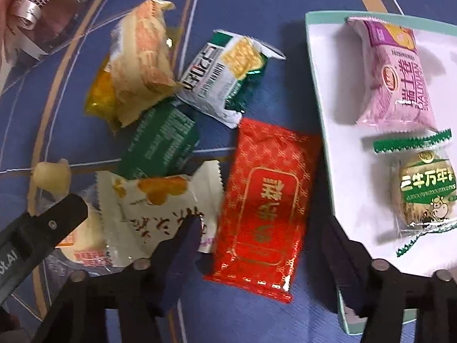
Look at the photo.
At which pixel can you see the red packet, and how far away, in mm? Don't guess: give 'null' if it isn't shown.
x=270, y=197, 145 millimetres
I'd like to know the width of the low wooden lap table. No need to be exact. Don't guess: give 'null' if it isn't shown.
null
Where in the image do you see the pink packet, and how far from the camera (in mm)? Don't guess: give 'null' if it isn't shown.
x=398, y=80, 127 millimetres
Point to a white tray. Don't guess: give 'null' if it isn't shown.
x=330, y=102
